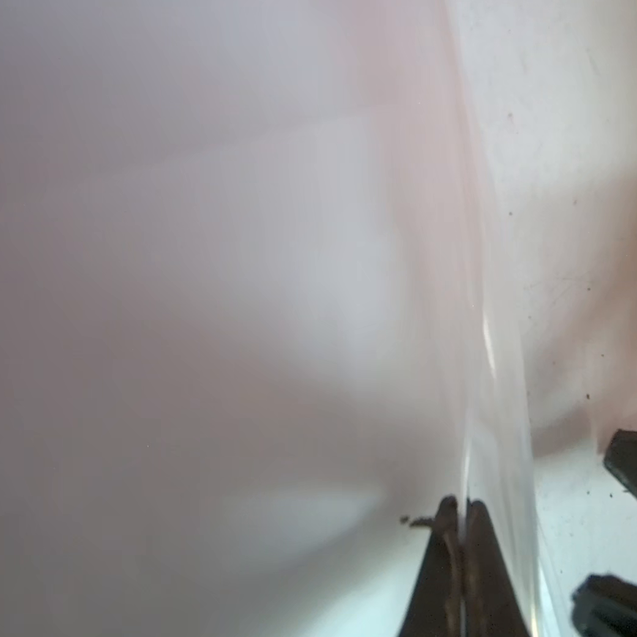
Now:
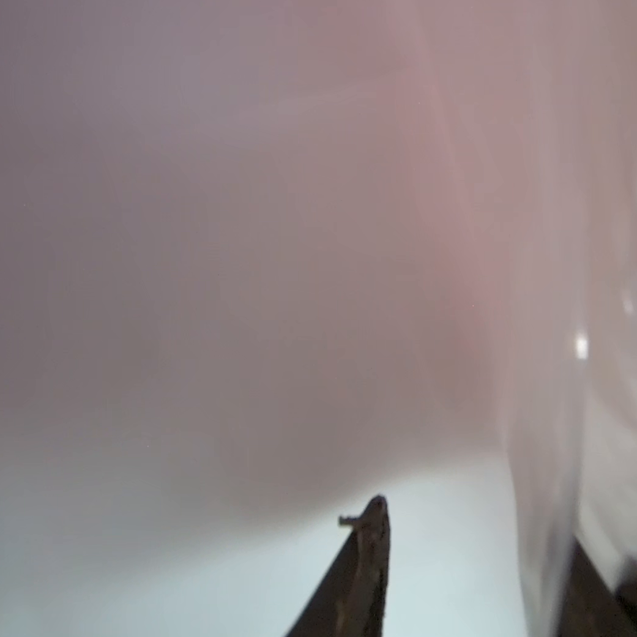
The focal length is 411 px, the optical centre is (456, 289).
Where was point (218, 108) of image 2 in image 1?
out of view
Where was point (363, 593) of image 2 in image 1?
on the gripper
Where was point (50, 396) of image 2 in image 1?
out of view
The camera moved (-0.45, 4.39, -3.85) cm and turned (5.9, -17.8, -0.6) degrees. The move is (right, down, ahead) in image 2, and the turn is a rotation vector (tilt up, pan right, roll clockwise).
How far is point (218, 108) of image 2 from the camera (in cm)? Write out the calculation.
Same point in image 1: out of view, so can't triangulate
Depth by eye ≈ 9.9 cm
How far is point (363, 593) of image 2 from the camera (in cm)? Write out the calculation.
Same point in image 1: it moves with the camera, so can't triangulate
Depth by eye ≈ 7.0 cm
